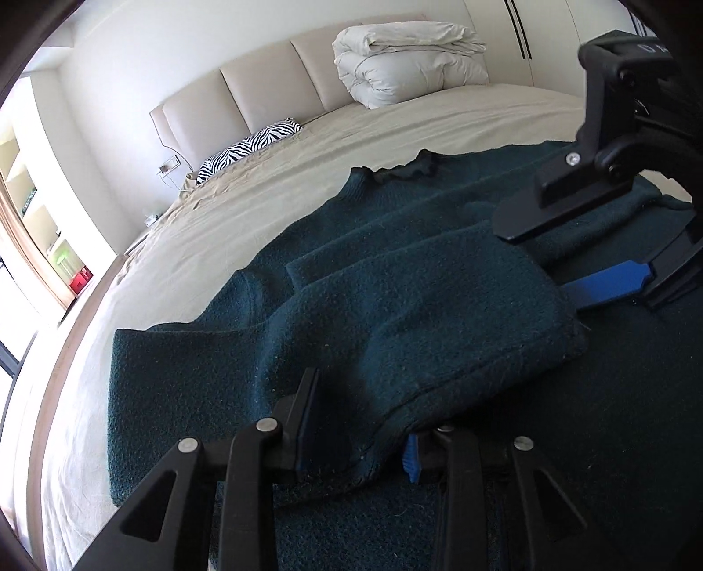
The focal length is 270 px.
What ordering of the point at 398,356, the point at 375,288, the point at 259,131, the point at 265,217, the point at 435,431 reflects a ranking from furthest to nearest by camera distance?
1. the point at 259,131
2. the point at 265,217
3. the point at 375,288
4. the point at 398,356
5. the point at 435,431

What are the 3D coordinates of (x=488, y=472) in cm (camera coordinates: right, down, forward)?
(4.1, 5.1, 6.1)

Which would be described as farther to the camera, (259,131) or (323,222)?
(259,131)

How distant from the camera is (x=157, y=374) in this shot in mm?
140

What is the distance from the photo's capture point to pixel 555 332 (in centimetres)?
7.5

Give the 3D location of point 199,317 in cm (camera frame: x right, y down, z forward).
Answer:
(-11.9, 1.2, 18.7)

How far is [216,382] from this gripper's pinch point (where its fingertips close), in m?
0.081

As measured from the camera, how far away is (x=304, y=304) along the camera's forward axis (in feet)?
0.434

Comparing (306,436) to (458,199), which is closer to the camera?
(306,436)

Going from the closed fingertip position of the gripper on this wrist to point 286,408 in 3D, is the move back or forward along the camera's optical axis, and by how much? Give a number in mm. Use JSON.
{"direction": "back", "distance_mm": 41}

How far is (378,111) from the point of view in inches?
30.28

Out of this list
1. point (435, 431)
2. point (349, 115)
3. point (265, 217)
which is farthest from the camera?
point (349, 115)

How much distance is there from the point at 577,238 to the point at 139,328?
388 millimetres

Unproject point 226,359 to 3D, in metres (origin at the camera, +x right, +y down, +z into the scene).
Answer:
(-0.076, 0.035, 0.149)

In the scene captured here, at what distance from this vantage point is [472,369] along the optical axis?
0.081m

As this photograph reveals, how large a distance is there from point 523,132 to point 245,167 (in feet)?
2.587

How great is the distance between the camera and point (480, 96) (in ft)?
1.812

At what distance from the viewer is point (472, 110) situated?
17.12 inches

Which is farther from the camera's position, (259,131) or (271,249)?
(259,131)

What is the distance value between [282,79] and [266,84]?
9.7cm

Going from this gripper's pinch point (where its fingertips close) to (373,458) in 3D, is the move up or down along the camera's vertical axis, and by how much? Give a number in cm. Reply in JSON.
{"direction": "down", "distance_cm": 2.4}

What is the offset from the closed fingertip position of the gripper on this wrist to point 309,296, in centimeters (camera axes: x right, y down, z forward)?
(-2.1, -3.8, 0.5)

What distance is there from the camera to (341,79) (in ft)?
3.706

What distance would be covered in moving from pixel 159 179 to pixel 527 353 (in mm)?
2172

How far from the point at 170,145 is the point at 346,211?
1.811 metres

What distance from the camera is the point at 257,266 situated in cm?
19.8
